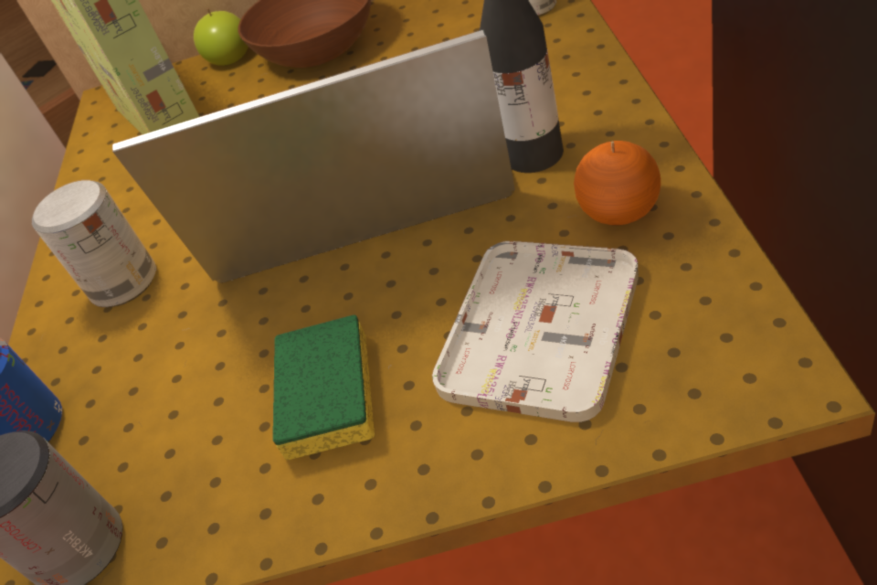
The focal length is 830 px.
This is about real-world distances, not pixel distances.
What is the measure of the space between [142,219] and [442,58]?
1.479 feet

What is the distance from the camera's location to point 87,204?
0.775 meters

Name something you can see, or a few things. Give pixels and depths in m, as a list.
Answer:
- can (94, 243): 0.782 m
- sponge (322, 388): 0.658 m

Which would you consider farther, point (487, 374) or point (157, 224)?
point (157, 224)

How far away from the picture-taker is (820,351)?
0.605 m

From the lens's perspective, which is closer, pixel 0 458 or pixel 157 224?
pixel 0 458

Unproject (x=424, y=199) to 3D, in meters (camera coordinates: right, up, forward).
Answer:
(-0.013, 0.088, 0.786)

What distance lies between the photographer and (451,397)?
2.124 feet

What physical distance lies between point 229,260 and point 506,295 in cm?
27.3

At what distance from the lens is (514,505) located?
0.578m

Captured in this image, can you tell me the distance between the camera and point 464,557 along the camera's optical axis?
156.3cm

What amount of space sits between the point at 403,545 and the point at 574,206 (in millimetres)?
358

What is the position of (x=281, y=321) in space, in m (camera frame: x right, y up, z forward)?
(-0.144, -0.026, 0.765)

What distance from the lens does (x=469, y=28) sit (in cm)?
106.0

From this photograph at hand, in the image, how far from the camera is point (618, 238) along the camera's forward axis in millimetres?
735

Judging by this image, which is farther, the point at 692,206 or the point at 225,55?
the point at 225,55

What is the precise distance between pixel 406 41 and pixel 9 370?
63.5cm

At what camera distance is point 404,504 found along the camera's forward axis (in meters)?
0.600
